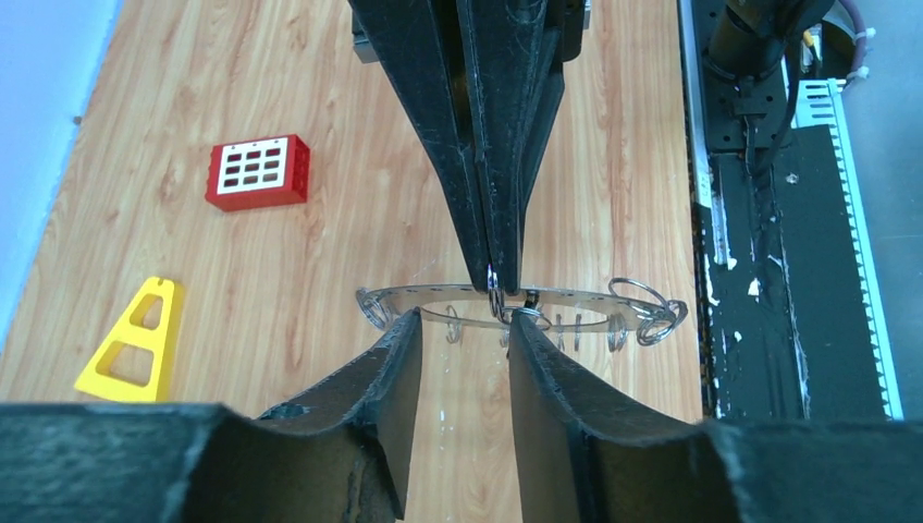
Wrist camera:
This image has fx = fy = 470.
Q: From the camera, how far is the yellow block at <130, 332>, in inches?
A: 18.3in, roughly.
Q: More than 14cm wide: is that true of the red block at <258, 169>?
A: Nope.
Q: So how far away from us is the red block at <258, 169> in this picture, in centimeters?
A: Maybe 47.5cm.
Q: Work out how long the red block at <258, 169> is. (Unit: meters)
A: It's 0.103m long.
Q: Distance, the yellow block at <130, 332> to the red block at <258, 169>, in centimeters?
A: 20.7cm
